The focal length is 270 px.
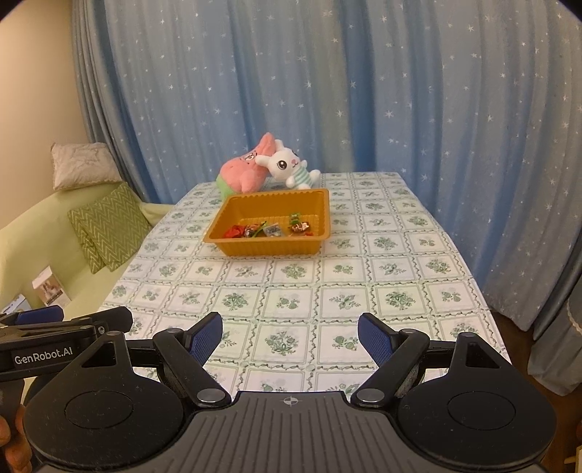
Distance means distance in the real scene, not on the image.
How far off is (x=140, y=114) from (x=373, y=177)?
50.42 inches

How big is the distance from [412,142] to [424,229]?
1.491 feet

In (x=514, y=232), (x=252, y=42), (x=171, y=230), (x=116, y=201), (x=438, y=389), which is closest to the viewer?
(x=438, y=389)

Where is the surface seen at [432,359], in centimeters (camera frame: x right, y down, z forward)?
(5.0, 3.8, 8.1)

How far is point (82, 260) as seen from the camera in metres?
1.184

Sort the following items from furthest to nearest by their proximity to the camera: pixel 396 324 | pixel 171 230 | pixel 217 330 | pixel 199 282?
1. pixel 171 230
2. pixel 199 282
3. pixel 396 324
4. pixel 217 330

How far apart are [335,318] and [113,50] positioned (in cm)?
173.8

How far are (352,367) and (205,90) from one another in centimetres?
118.5

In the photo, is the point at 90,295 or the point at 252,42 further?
the point at 90,295

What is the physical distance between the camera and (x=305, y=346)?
1.328ft

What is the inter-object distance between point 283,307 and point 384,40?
0.920m

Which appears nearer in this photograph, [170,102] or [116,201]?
[170,102]

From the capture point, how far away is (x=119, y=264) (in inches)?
48.78

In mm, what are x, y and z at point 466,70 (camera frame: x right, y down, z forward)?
(610, -627, 631)

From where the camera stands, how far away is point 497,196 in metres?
0.801

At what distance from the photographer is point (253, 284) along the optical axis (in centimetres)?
53.8

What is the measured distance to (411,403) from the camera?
0.168 feet

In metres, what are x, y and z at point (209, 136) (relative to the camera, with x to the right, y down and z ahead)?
(-0.375, -0.534, 1.149)

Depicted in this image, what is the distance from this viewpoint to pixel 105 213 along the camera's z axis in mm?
1201

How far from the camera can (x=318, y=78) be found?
0.821 metres

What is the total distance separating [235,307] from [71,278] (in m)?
1.239

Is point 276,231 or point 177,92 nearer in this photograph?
point 276,231

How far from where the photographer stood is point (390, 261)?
1.786ft
